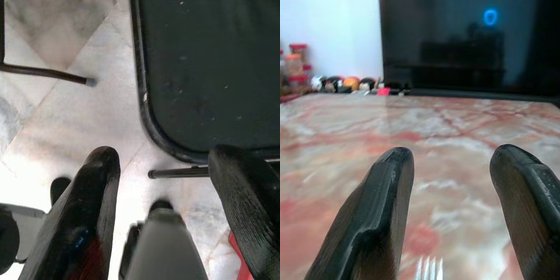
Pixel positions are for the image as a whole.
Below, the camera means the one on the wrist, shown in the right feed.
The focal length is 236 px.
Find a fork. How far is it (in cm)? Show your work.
Pixel: (428, 269)
Endpoints: (416, 267), (443, 267)
Apparent size = 443 - 416 = 27 px
Actual size: about 2.5 cm
Depth = focal length * actual size / apparent size = 236 * 2.5 / 27 = 21.9 cm
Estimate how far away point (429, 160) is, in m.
0.419
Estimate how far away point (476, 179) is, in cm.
36.3
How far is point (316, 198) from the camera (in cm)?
31.7
